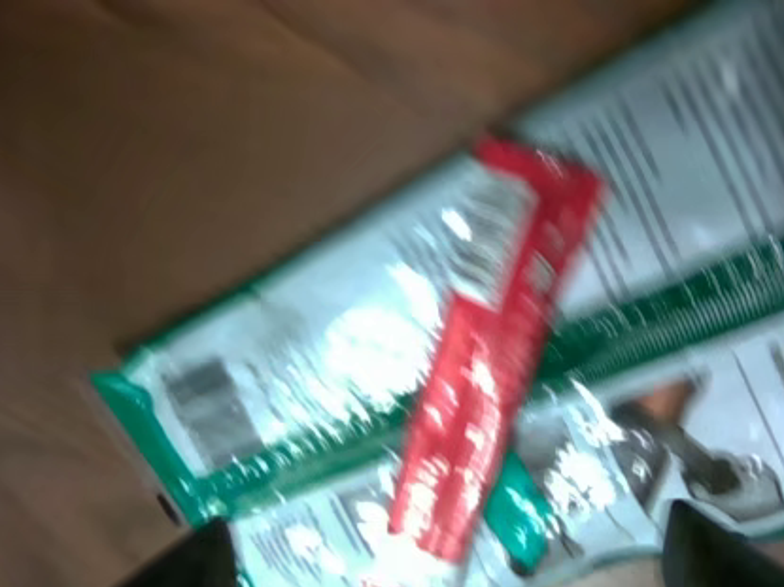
If the blurred green-and-white packet at (745, 378) slid sideways at a constant speed, which way, left or right, would get it out of the photo sooner? Answer: Right
If the blurred green-and-white packet at (745, 378) slid into the red strip at (480, 378), which way would the red strip at (480, 378) get knocked from the camera's view, right or left? Answer: Left
